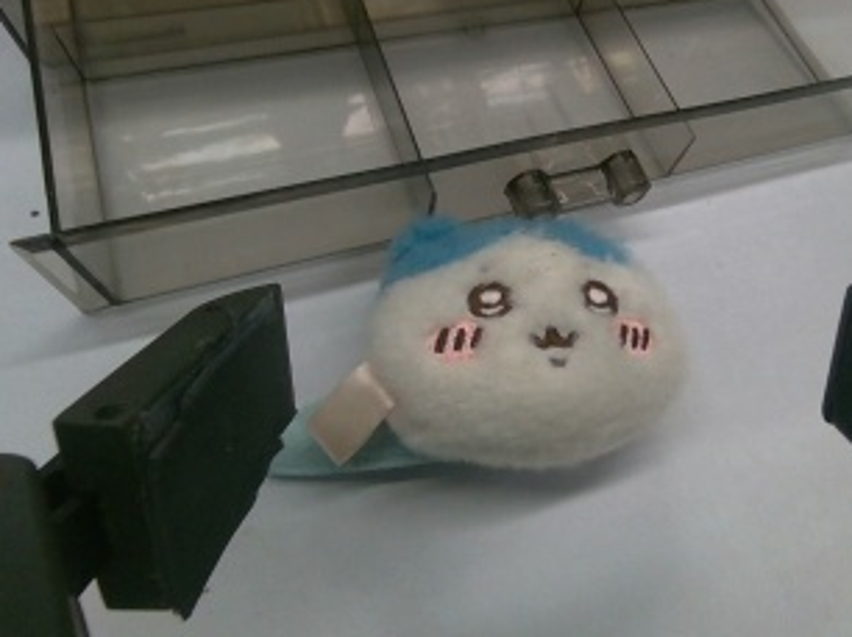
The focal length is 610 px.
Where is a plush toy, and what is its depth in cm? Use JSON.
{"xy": [519, 374], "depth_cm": 10.7}
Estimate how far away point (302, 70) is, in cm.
17.1
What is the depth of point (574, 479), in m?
0.132
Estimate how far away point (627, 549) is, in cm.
12.7
